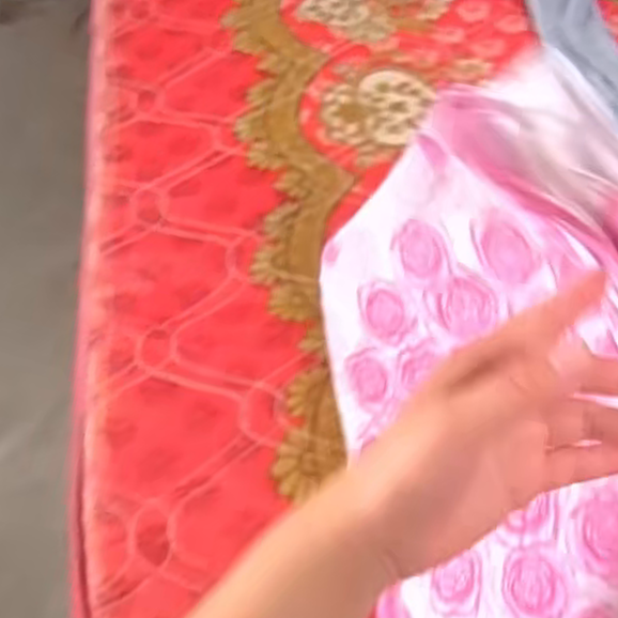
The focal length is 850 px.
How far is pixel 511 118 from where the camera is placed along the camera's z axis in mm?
428

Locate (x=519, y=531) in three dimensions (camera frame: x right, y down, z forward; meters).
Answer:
(0.108, 0.115, 0.426)

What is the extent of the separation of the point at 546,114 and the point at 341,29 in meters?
0.536

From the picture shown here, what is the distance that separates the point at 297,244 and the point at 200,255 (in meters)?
0.081

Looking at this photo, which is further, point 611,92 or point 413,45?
point 413,45

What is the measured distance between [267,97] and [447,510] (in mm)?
603

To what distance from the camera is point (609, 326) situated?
1.364 feet

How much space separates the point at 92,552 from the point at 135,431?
0.286 feet

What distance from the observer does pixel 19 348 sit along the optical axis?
4.349 ft

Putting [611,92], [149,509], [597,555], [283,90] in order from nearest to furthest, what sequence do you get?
[597,555]
[149,509]
[611,92]
[283,90]

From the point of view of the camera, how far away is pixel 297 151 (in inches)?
31.26

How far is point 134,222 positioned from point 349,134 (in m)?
0.206

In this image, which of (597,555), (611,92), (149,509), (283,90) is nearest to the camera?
(597,555)

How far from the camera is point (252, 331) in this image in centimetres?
65.9

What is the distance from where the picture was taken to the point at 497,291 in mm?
473

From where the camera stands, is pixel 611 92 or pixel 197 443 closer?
pixel 197 443

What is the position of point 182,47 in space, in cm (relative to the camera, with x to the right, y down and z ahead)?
(-12.6, -26.8, 92.3)

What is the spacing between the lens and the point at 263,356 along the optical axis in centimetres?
64.0

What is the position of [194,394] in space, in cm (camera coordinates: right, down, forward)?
(-8.0, 6.2, 63.2)

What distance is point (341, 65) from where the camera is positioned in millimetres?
867

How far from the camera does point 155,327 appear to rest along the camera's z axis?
2.251 ft

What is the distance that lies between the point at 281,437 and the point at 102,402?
14.3 centimetres
